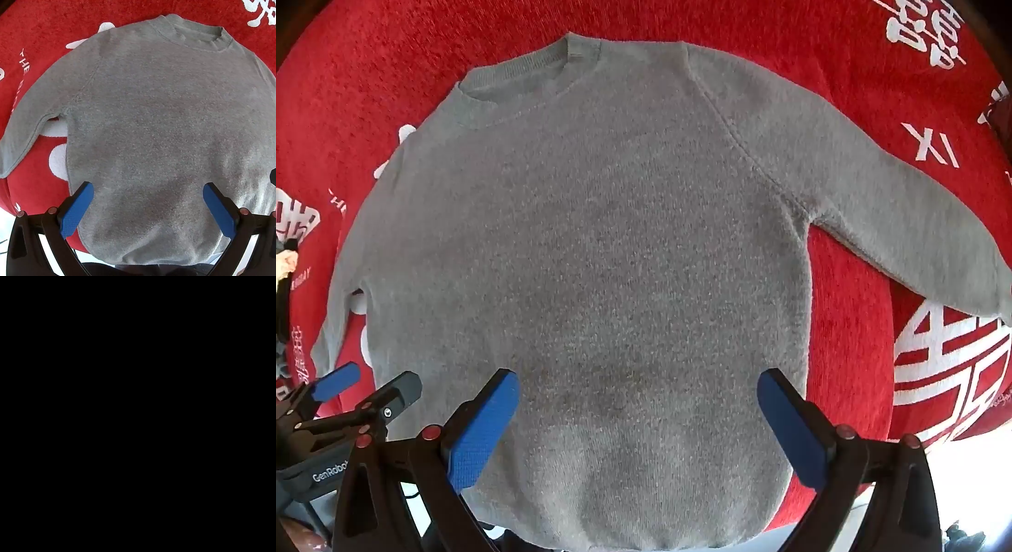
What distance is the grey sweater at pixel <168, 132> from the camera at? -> 5.4 inches
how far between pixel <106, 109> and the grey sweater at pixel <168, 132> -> 2.9 inches
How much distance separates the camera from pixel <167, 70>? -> 5.8 inches
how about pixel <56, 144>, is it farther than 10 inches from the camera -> No
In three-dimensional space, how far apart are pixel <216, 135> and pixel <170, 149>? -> 2.3 inches
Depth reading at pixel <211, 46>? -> 5.8 inches
